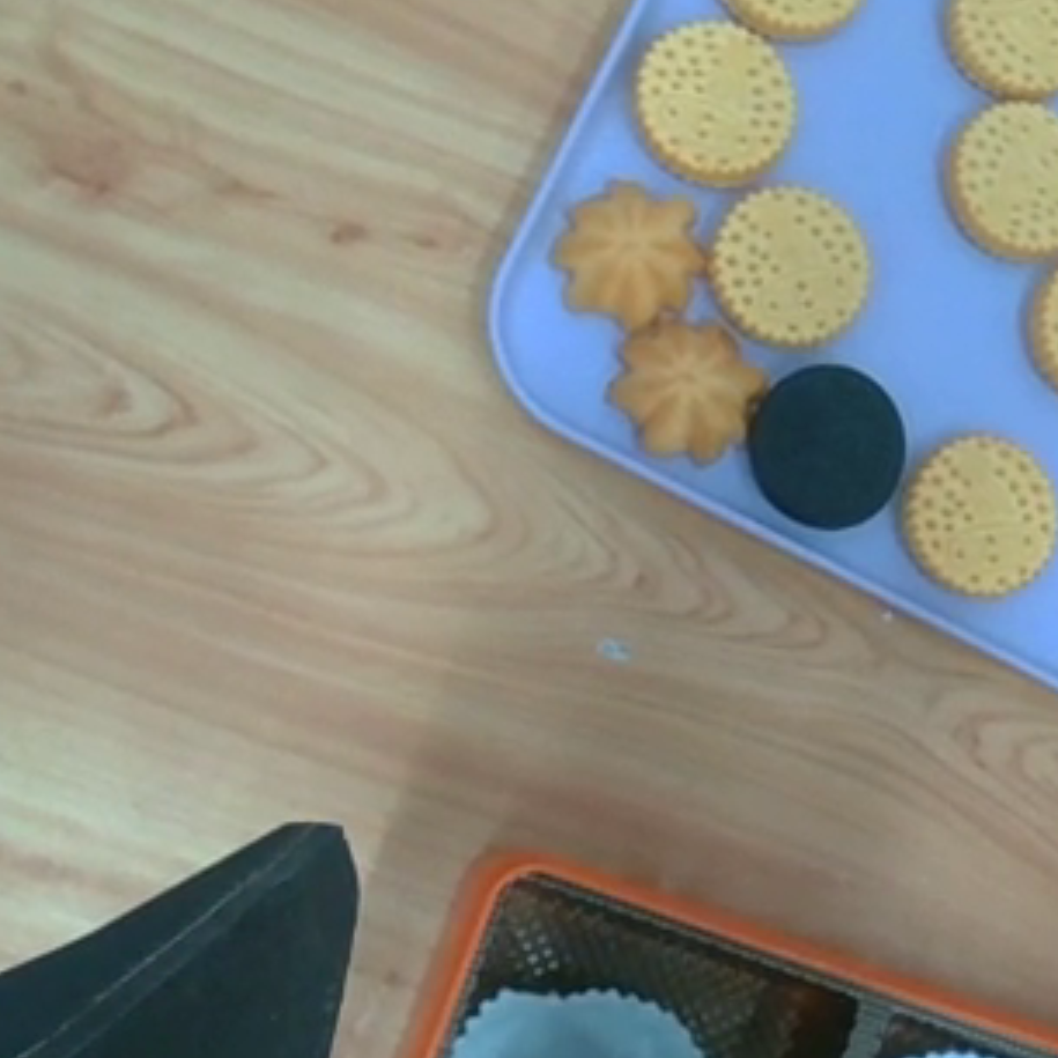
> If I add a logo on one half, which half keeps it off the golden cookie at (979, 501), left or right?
left
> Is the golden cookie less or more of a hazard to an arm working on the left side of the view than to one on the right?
less
